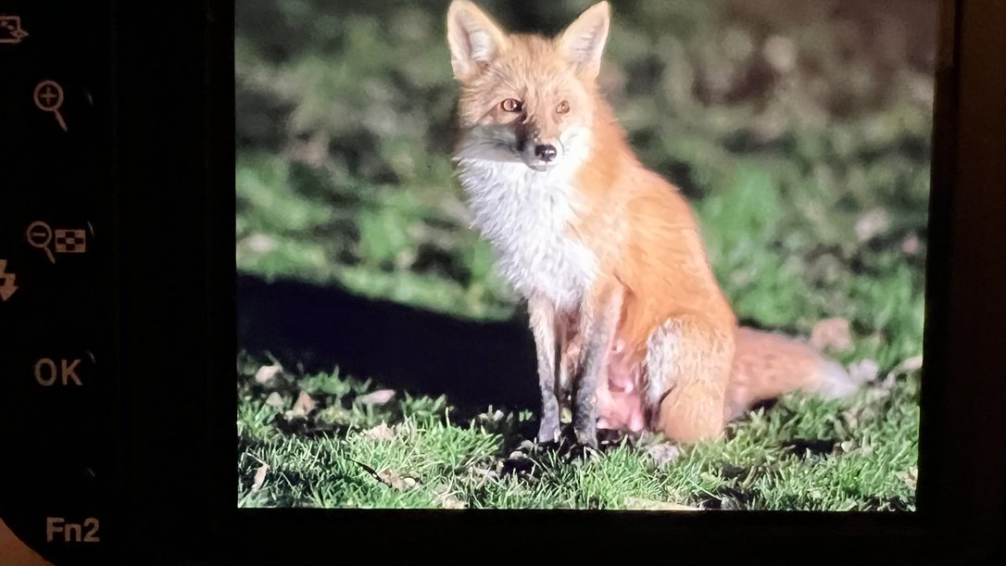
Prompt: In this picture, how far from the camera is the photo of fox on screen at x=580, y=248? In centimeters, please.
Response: approximately 14.0 cm

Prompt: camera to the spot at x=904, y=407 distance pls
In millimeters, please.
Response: approximately 140 mm

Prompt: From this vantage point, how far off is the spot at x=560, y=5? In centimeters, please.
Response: approximately 13.7 cm

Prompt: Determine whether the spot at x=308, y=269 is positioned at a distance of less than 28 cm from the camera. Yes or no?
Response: yes

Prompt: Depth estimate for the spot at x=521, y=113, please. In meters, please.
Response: approximately 0.141 m

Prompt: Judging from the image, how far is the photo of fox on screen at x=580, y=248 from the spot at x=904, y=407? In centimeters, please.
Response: approximately 3.4 cm

